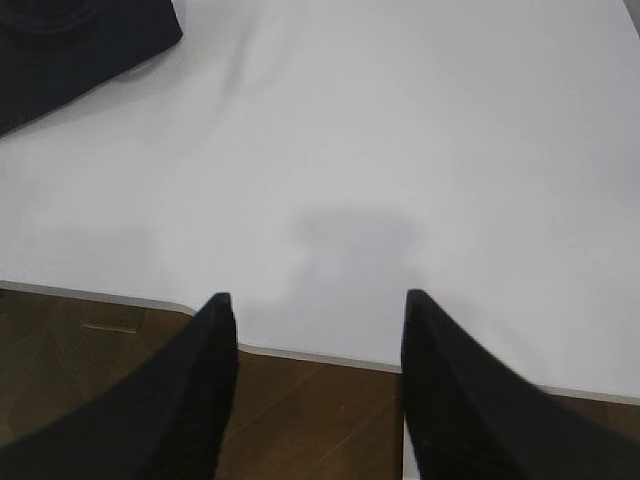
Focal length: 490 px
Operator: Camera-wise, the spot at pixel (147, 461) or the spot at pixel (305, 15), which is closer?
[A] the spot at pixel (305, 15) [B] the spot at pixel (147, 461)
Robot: B
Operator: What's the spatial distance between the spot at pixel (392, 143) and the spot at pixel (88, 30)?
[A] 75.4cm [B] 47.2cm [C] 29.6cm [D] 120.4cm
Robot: C
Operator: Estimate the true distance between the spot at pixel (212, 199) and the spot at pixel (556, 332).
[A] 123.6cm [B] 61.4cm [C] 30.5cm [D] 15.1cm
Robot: C
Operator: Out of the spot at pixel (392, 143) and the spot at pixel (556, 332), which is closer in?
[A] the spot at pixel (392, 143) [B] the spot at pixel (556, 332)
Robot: B
